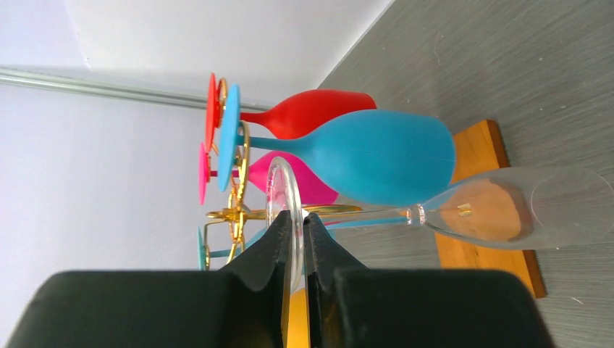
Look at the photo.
<question>Distance of the spot at (353, 85) from the lens?</question>
<answer>It's 71.8 cm away.</answer>
<question>Guess how far the spot at (356, 25) is from the lens.</question>
<answer>I'd say 68.3 cm.</answer>
<question>distance from camera to the spot at (267, 238)?</question>
<answer>Maybe 10.1 cm.</answer>
<question>Report the depth value at the spot at (310, 112).</question>
<answer>I'd estimate 31.2 cm.</answer>
<question>Compute the norm of the vector from the spot at (356, 25) to the spot at (180, 204).</question>
<answer>64.5 cm or so.</answer>
<question>Compute the depth of the spot at (470, 160) in camera coordinates.</question>
<answer>Maybe 40.2 cm.</answer>
